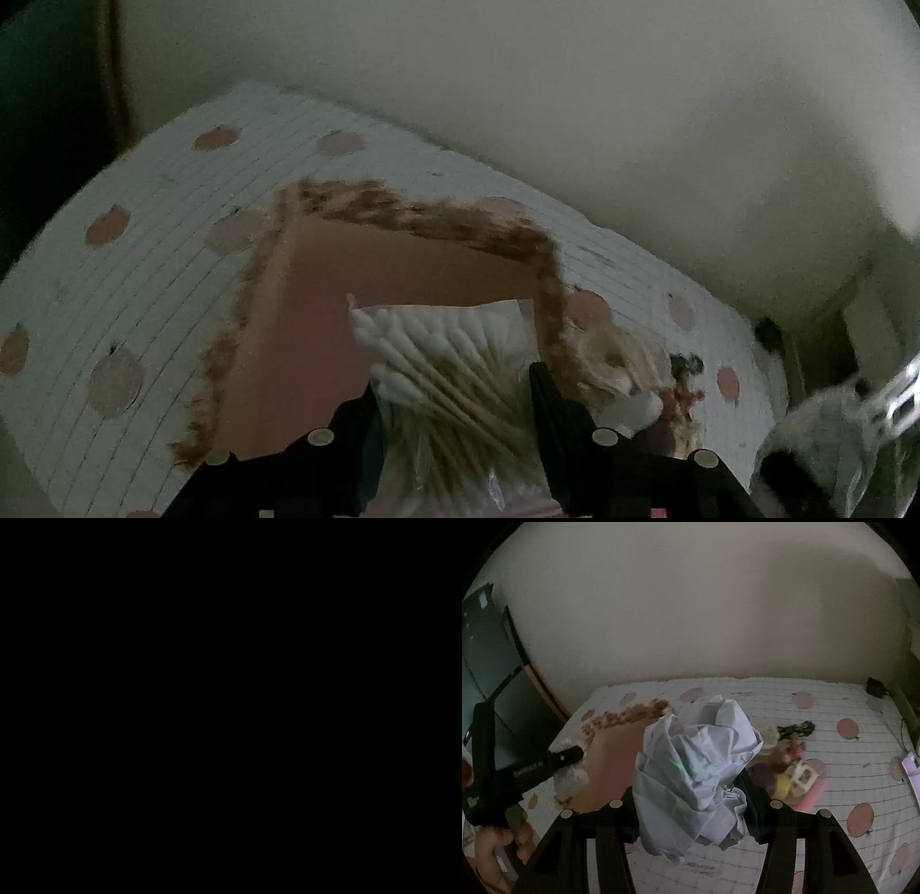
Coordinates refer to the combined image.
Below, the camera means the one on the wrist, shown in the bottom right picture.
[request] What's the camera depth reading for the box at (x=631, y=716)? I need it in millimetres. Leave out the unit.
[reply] 366
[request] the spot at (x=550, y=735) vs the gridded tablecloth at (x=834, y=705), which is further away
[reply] spot at (x=550, y=735)
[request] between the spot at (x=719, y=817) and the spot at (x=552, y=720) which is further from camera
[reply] spot at (x=552, y=720)
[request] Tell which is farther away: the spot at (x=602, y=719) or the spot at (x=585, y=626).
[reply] spot at (x=585, y=626)
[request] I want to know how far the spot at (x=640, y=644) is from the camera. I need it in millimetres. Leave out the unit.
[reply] 598
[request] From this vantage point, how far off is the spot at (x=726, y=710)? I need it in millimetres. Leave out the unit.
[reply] 90
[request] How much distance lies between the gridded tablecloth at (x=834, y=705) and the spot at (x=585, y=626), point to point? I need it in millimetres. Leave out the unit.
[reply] 973
